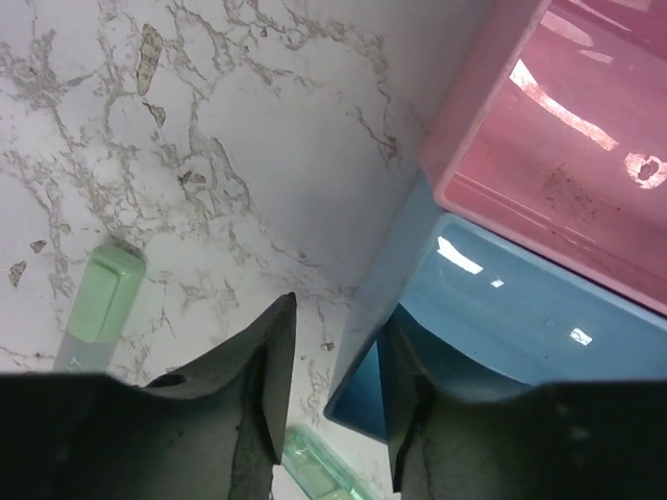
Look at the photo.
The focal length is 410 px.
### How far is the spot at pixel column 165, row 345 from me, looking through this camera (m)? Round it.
about 0.21 m

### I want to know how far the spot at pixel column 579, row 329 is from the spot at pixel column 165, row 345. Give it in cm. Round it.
about 20 cm

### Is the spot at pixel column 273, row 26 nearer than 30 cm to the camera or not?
yes

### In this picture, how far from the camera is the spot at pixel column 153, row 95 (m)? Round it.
about 0.17 m

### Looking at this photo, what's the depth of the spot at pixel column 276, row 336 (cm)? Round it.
about 10 cm

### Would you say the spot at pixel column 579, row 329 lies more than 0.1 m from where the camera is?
yes

